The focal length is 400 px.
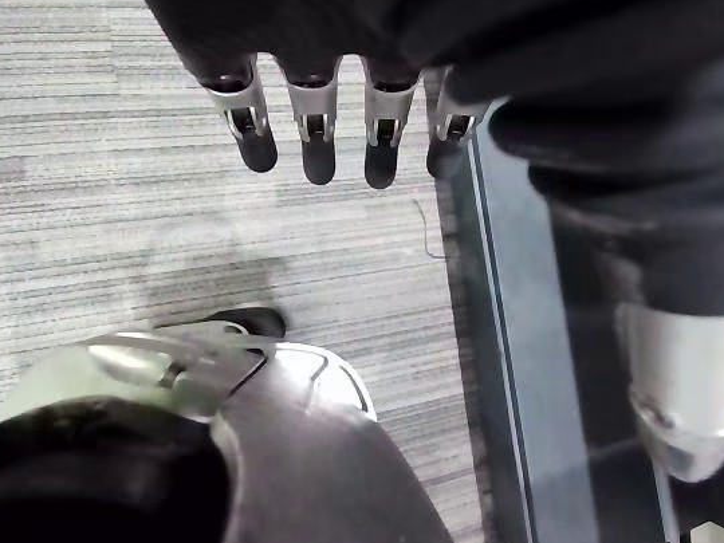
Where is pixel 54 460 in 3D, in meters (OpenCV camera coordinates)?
(-0.088, 0.054, 0.117)

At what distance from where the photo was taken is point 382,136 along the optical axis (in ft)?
0.509

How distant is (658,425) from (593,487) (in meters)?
0.572

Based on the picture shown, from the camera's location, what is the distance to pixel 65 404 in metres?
0.136

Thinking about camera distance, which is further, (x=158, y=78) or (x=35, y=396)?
(x=158, y=78)

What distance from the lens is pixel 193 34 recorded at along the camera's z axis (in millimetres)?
82

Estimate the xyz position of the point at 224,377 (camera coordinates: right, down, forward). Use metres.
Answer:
(-0.060, 0.046, 0.177)

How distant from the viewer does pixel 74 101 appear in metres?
0.541

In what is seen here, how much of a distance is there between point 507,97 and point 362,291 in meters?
0.566

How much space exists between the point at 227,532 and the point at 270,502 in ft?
0.041

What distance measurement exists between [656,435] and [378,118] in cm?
12.7

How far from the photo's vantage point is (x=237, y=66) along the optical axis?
10.1cm

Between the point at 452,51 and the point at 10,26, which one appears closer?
the point at 452,51

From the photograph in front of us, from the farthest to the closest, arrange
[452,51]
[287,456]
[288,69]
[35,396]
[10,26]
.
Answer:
[10,26], [35,396], [287,456], [288,69], [452,51]

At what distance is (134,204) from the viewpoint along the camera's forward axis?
555 millimetres

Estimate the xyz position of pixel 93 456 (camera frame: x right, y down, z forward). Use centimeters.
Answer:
(-7.9, 5.5, 12.1)

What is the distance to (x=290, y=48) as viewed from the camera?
8.4 centimetres

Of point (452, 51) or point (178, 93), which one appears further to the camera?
point (178, 93)

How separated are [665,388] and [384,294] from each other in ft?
1.810

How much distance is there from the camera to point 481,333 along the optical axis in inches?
23.42

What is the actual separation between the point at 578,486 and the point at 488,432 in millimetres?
136

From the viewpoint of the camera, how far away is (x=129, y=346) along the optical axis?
8.24 inches

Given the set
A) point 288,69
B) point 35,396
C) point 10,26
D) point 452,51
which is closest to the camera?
point 452,51
